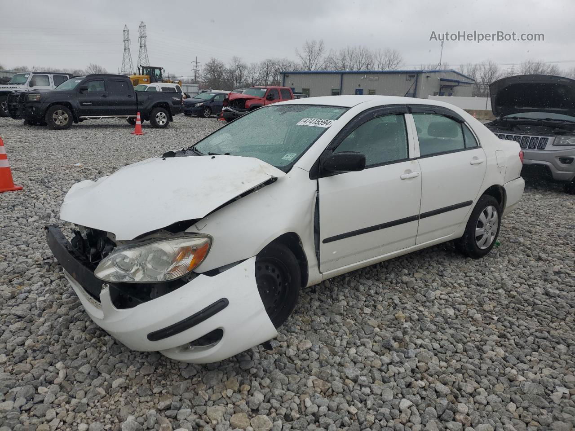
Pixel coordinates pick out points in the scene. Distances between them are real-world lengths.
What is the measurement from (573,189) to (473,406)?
6380mm

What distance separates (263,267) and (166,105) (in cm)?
1405

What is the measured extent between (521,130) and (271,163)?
6.57 meters

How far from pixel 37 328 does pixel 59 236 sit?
2.03 ft

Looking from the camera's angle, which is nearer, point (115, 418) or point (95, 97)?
point (115, 418)

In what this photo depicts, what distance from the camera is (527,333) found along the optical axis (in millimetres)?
2947

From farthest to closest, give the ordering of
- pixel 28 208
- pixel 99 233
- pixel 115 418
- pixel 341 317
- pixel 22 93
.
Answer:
pixel 22 93 → pixel 28 208 → pixel 341 317 → pixel 99 233 → pixel 115 418

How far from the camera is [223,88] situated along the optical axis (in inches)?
2473

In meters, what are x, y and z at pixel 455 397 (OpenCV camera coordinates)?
(0.93, 1.01, 2.33)

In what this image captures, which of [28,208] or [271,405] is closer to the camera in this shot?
[271,405]

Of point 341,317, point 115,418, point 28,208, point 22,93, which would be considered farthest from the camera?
point 22,93

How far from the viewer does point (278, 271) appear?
258 centimetres

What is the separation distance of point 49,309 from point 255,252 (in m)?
1.71

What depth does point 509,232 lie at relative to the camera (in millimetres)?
5039

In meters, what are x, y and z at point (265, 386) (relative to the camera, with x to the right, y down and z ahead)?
(-0.12, 0.96, 2.35)

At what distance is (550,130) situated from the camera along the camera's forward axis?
286 inches

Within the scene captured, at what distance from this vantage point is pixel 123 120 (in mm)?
17516

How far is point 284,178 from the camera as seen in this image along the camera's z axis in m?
2.61

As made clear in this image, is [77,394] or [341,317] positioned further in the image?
[341,317]

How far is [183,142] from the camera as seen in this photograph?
464 inches

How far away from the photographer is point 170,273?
2.12 metres

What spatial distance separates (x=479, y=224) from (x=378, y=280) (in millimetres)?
1196

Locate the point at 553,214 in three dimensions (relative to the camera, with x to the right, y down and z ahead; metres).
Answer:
(3.74, -0.01, 5.90)
